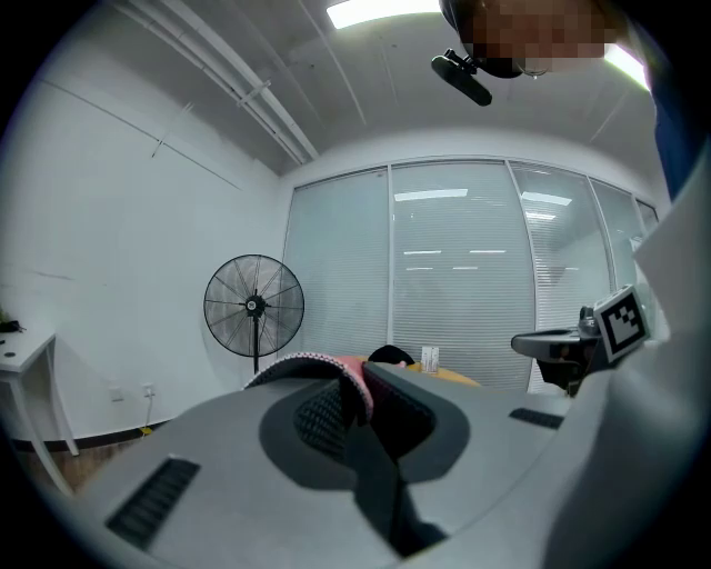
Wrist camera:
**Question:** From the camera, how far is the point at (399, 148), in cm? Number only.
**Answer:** 127.4

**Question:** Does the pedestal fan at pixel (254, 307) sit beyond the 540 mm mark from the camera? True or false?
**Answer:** True.

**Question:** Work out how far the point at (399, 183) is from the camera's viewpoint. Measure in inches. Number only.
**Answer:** 49.3

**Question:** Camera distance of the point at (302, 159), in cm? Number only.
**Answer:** 157.6

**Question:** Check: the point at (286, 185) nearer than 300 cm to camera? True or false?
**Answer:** True.

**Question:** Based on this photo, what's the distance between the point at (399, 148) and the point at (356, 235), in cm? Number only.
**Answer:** 95.2

